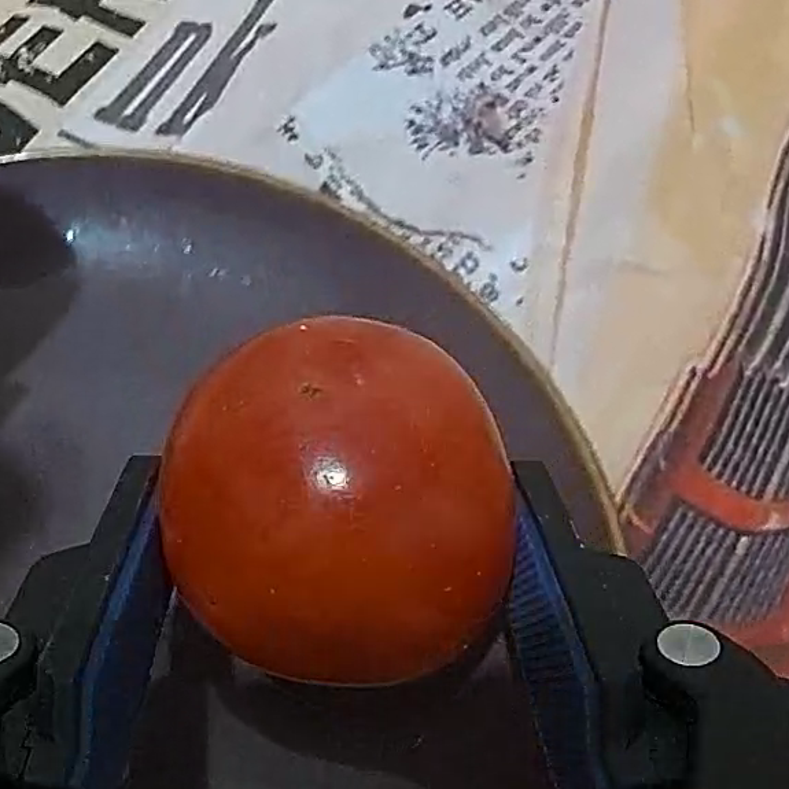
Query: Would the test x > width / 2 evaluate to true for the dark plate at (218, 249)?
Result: no
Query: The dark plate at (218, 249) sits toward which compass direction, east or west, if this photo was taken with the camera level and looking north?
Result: west
